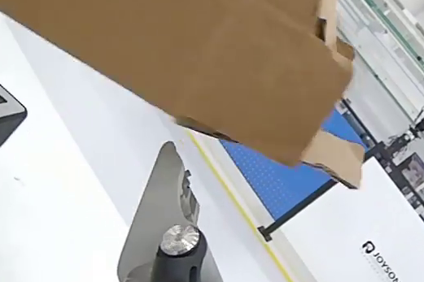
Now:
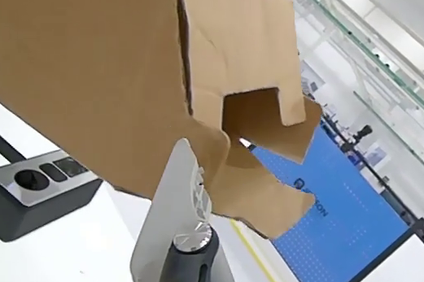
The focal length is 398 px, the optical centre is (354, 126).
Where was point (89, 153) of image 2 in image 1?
moved
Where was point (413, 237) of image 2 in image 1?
[372, 160]
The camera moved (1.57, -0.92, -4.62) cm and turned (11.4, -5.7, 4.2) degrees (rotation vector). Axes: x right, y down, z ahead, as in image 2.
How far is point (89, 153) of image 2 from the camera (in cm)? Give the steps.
In image 1: it moved, so can't triangulate
Depth by eye ≈ 15.1 cm
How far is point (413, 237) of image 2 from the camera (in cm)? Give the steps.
In image 1: (372, 160)
Lens distortion: small
Without the rotation = (372, 160) rotated by (-11.4, 5.7, -4.2) degrees = (419, 240)
Disparity in x = 419 - 413 = 6 px, too small to triangulate
Depth by eye ≈ 272.0 cm
